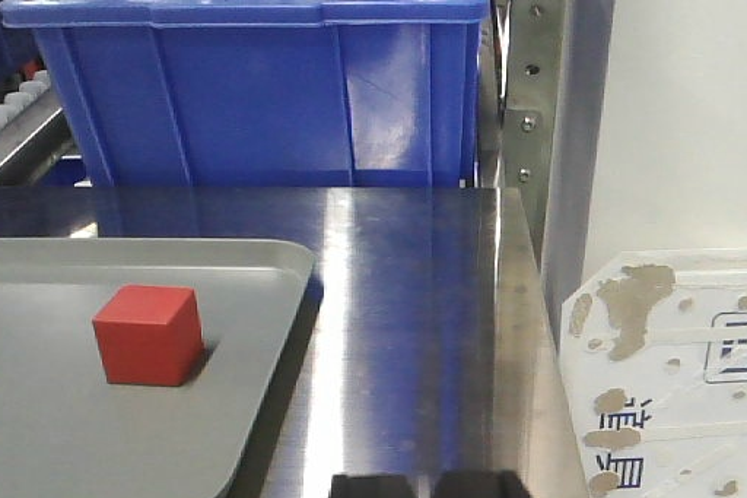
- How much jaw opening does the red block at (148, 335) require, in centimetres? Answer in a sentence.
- The red block at (148, 335) measures 4.8 cm across.
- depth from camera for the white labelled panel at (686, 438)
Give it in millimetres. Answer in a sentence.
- The white labelled panel at (686, 438) has a depth from the camera of 923 mm.
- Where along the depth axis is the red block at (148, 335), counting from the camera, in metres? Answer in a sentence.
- In this image, the depth of the red block at (148, 335) is roughly 0.317 m.
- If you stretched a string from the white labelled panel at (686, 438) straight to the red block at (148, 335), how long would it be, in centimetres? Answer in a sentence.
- The distance of the white labelled panel at (686, 438) from the red block at (148, 335) is about 77.2 cm.
